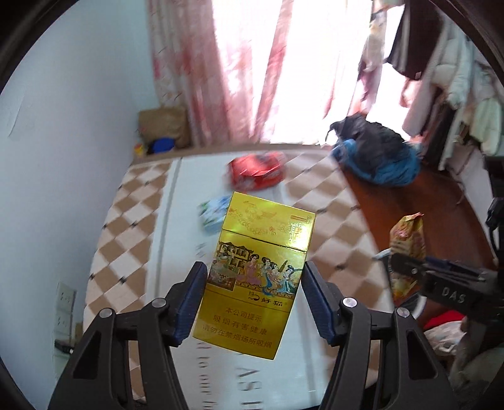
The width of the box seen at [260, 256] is 4.9 centimeters.
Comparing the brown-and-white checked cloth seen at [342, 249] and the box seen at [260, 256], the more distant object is the brown-and-white checked cloth.
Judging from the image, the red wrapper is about 10.5 centimeters long.
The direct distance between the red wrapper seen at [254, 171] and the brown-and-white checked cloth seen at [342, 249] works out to 21.4 centimeters.
